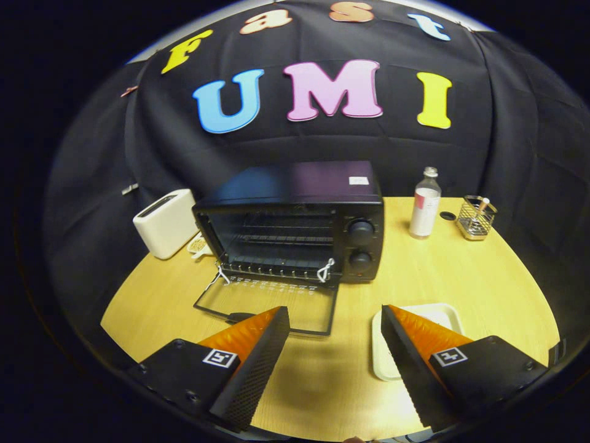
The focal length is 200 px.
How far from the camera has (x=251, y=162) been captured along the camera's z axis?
2.557 feet

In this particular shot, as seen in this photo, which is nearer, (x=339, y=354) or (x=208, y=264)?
(x=339, y=354)

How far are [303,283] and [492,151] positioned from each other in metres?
1.034

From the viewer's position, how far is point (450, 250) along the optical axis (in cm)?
34.8

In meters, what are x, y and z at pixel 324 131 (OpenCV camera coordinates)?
(0.093, -0.387, 0.679)

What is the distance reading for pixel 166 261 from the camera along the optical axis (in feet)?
1.705

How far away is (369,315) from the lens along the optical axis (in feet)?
0.904

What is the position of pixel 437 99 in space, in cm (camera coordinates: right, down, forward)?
(52.9, -58.7, 50.5)

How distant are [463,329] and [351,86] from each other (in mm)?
864

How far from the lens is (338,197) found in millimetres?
270

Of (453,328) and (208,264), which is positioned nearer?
(453,328)

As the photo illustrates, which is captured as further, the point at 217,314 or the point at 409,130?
the point at 409,130

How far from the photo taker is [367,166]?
1.264ft

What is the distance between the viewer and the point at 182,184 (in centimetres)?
85.9

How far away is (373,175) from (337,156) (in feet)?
1.409

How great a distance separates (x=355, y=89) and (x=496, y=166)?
751 millimetres

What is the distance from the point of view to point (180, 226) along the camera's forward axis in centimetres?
54.9

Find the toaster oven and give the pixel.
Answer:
(298, 221)
